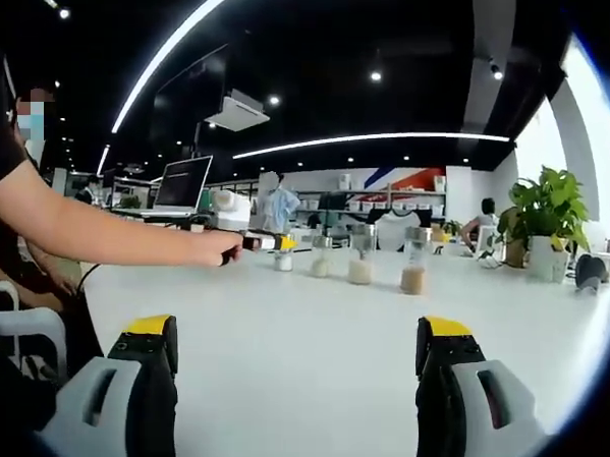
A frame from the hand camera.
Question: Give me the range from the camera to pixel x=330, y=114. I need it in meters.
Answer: 3.6 meters

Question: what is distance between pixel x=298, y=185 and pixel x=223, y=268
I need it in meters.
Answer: 5.9 meters

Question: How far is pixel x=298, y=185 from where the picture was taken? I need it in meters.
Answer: 6.2 meters

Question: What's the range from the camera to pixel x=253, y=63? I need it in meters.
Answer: 2.3 meters

